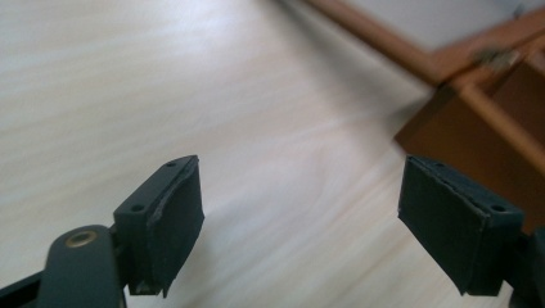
[request] camera to the point at (16, 265) distance pls
Reply in plain English.
[reply] Estimated at 4.2 inches.
[request] Is it the case that the point at (301, 145) is closer to the camera than the point at (157, 25)?
[reply] yep
[request] i need the depth for the point at (246, 109)
Reply in plain English.
[reply] Close to 6.4 inches.
[request] Could you estimate how far the point at (441, 275) is from the camera? Reply in plain English.
[reply] I'd say 5.3 inches.
[request] What is the distance between the camera and the point at (424, 63)? Reply in plain English.
[reply] 5.4 inches, roughly.
